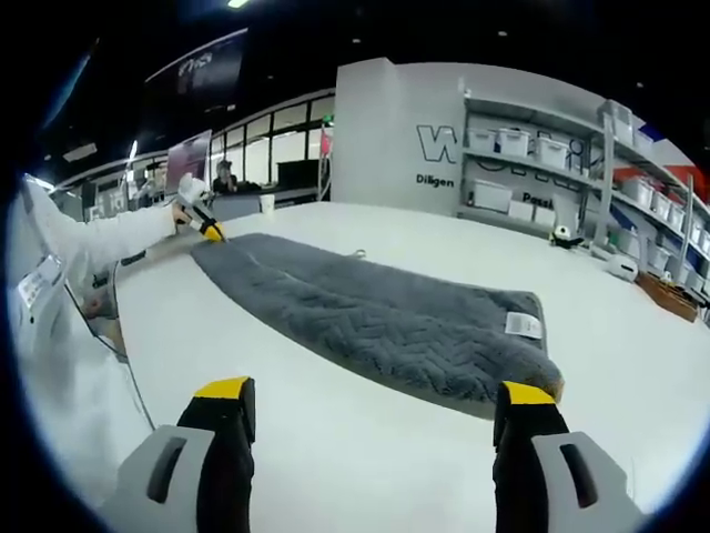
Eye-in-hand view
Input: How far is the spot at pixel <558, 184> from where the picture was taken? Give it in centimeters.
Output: 183 centimeters.
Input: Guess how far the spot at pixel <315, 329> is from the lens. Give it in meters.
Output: 0.24 meters.
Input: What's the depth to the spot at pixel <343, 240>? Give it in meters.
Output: 0.59 meters.
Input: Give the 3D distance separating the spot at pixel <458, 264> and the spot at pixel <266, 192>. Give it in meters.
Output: 2.42 meters.
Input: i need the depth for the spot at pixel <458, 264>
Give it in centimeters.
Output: 47 centimeters.
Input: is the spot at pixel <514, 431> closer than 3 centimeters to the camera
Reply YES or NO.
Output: NO.
